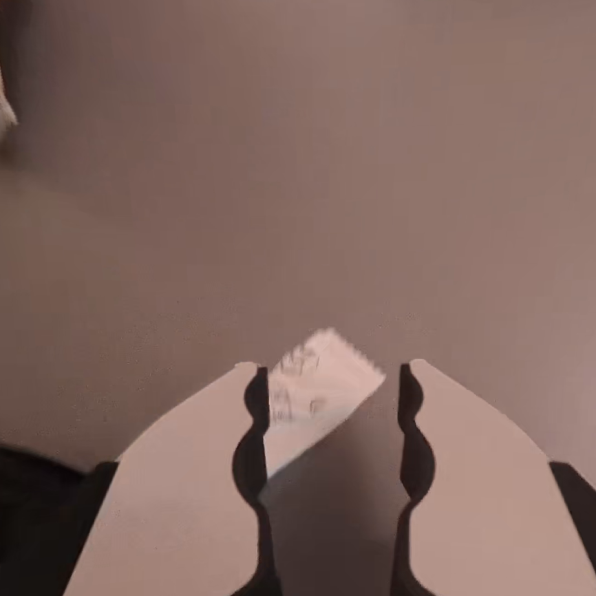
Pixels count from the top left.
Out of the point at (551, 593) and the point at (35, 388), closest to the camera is the point at (551, 593).
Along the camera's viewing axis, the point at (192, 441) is 9.6 cm out.
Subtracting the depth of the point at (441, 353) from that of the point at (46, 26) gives 8.8 cm.
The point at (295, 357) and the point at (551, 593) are 13.8 cm apart.
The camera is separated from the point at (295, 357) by 19.4 cm.
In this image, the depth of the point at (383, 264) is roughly 20.1 cm.
